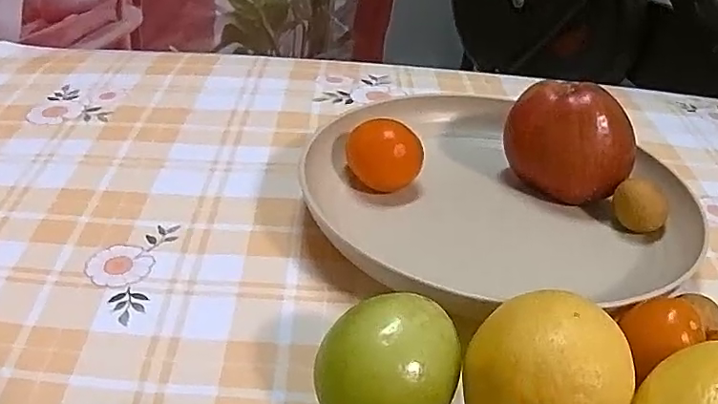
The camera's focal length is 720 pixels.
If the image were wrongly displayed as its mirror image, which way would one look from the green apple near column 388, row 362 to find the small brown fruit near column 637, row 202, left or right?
Left
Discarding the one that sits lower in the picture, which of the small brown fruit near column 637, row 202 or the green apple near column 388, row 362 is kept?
The small brown fruit
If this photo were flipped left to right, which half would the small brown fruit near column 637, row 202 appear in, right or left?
Left
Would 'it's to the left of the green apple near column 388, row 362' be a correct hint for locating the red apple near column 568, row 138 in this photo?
No
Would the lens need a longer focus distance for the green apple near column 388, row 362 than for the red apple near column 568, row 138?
No
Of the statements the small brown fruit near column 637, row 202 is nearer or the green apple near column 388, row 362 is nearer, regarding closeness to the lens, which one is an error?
The small brown fruit is nearer
